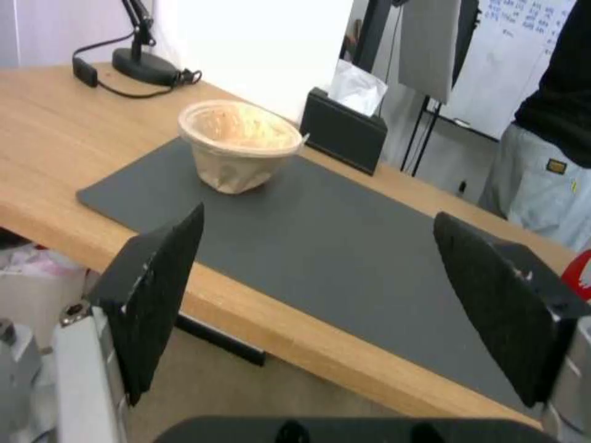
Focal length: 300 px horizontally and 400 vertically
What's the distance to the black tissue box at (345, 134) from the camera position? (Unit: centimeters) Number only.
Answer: 70.7
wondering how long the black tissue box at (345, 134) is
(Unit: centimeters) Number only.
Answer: 19.3
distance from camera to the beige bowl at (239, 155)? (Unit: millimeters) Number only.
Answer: 367
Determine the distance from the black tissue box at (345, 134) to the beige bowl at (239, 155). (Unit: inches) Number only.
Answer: 15.8
